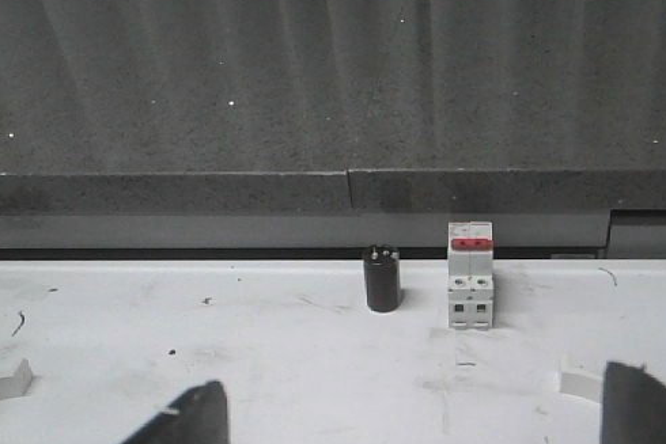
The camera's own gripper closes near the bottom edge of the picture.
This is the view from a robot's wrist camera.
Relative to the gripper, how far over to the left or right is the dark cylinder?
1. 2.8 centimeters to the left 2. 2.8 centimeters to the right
1
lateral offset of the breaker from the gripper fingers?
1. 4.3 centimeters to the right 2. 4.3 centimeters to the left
1
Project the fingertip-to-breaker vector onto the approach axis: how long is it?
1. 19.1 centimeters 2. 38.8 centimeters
2
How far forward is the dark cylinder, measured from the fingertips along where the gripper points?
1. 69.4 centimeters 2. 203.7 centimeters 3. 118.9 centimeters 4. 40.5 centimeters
4
